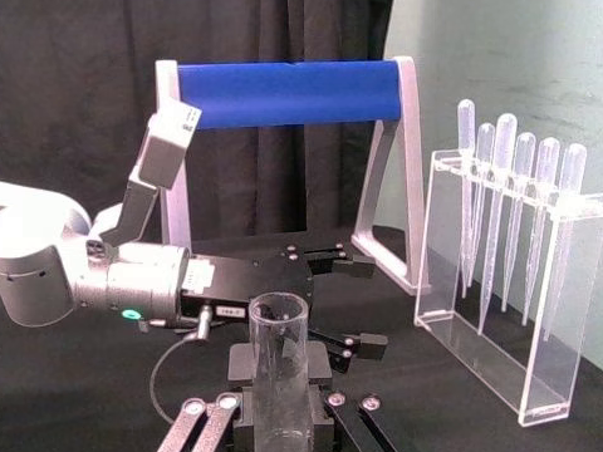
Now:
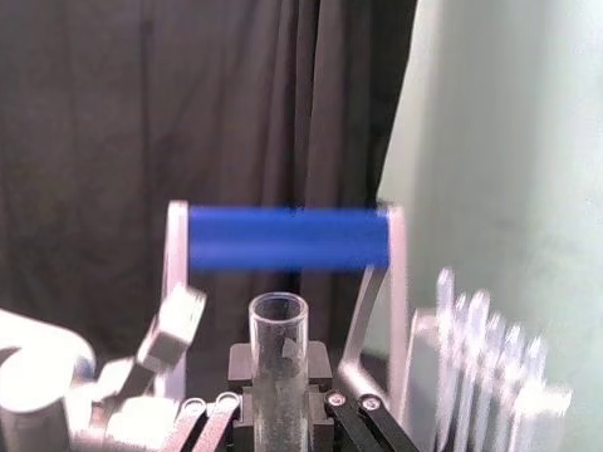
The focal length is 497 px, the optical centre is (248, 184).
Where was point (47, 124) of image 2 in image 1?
[21, 30]
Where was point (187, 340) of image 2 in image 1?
[182, 148]
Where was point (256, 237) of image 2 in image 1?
[255, 90]
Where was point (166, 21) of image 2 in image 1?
out of view
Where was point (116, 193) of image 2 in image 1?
[104, 99]
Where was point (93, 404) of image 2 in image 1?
[89, 245]
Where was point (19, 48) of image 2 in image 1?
out of view
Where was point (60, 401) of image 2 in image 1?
[53, 248]
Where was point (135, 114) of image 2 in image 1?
[114, 10]
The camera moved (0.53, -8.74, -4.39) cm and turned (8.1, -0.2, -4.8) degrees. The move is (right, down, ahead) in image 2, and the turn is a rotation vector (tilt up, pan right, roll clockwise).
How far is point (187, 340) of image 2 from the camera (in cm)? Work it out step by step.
Same point in image 1: (182, 148)
Lens distortion: small
Corrected for the turn = (182, 148) rotated by (-8.1, 0.2, 4.8) degrees = (184, 213)
Disparity in y = 213 - 340 = -127 px
Pixels from centre = 213 - 184 = 29 px
Depth = (focal length × move down - pixels from centre × move ahead) / disparity = (497 × (-8.74) - 29 × (-4.39)) / (-127) = (-4343.78 - (-127.31)) / (-127) = -4216.47 / (-127) = 33.2 cm
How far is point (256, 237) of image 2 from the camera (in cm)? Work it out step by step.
Same point in image 1: (255, 90)
Lens distortion: small
Corrected for the turn = (255, 90) rotated by (-8.1, 0.2, 4.8) degrees = (261, 162)
Disparity in y = 162 - 237 = -75 px
Pixels from centre = 162 - 184 = -22 px
Depth = (focal length × move down - pixels from centre × move ahead) / disparity = (497 × (-8.74) - (-22) × (-4.39)) / (-75) = (-4343.78 - 96.58) / (-75) = -4440.36 / (-75) = 59.2 cm
